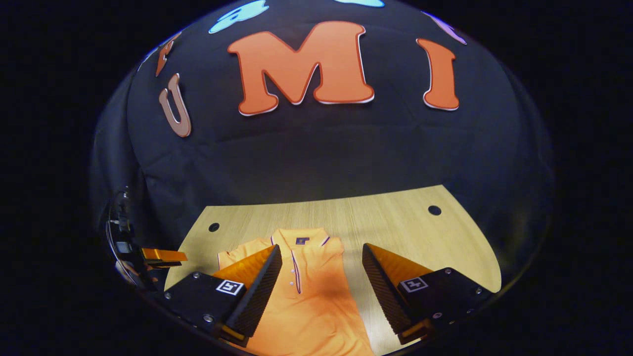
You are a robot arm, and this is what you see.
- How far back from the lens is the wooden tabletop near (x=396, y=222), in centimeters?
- 44.6 centimeters
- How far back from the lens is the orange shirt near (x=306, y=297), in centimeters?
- 27.8 centimeters
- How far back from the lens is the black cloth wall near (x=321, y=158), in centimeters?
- 48.0 centimeters
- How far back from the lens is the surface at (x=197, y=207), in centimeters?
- 66.2 centimeters
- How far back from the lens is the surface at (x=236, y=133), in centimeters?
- 42.2 centimeters
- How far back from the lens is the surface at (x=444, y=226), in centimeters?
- 37.4 centimeters
